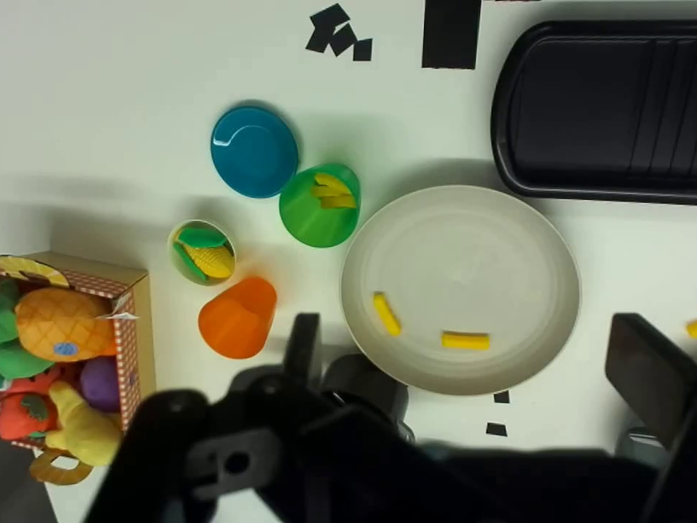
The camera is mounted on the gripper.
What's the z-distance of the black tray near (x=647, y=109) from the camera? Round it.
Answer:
0.48 m
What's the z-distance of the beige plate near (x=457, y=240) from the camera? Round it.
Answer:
0.56 m
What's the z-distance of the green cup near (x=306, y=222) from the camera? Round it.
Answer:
0.54 m
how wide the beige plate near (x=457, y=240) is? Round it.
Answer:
0.25 m
